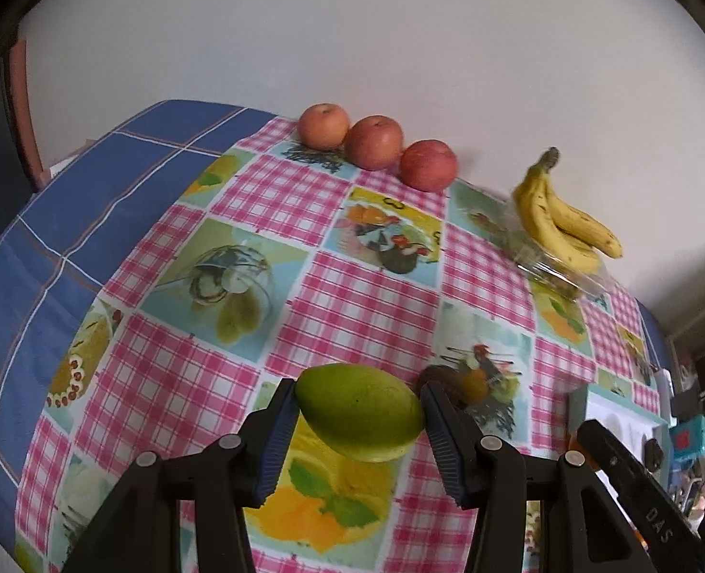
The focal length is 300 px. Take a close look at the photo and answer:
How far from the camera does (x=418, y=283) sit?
26.7cm

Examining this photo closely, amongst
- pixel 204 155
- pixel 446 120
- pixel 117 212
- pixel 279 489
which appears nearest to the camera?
pixel 279 489

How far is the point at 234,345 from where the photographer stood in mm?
197

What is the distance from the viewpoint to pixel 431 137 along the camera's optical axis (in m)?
0.389

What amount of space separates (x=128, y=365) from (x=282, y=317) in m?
0.128

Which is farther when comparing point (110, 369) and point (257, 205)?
point (257, 205)

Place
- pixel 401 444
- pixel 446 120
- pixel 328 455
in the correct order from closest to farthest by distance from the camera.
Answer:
pixel 401 444, pixel 328 455, pixel 446 120

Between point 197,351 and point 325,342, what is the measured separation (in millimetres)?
95

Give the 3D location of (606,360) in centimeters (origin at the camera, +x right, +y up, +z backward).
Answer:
(34.0, -9.2, -27.5)

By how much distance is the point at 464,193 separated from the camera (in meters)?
0.396

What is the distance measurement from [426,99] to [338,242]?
0.265 m

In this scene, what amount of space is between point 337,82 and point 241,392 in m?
0.418

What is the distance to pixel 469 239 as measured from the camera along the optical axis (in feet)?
1.088

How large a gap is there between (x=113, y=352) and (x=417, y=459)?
24.1 cm

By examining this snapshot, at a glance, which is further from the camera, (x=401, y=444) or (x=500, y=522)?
(x=401, y=444)

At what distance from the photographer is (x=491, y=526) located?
0.039m

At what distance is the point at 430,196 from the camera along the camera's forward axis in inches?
14.49

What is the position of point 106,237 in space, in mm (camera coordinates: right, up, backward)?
(-246, 54, -216)

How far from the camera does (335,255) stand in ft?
0.865

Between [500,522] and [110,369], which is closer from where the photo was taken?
[500,522]

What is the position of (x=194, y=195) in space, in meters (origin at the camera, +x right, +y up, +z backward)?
(-0.167, 0.099, -0.269)

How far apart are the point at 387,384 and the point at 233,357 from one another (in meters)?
0.136

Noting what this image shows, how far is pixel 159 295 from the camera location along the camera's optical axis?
0.201 meters
